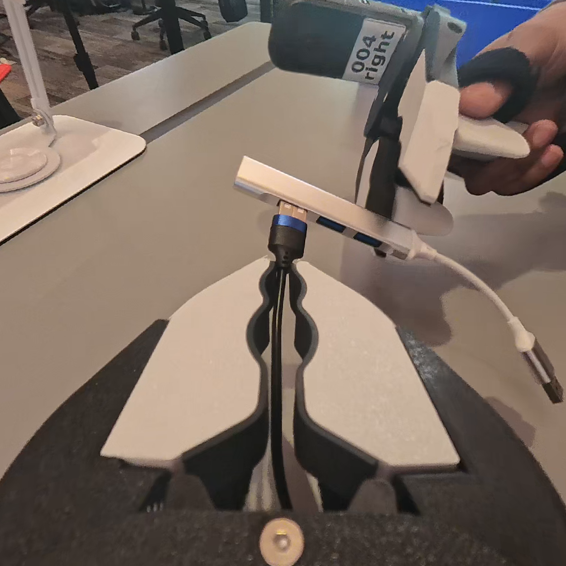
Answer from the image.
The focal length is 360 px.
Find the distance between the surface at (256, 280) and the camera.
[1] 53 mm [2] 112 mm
2
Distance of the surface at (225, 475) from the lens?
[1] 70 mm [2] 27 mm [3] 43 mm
1
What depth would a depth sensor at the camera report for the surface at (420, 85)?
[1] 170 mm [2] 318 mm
1
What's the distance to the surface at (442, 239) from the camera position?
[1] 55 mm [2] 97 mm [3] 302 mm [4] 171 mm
3
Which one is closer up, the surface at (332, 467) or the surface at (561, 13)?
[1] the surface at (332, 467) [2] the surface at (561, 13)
1
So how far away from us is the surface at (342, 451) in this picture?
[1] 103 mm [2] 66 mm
2
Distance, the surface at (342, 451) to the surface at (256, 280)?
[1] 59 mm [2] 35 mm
1
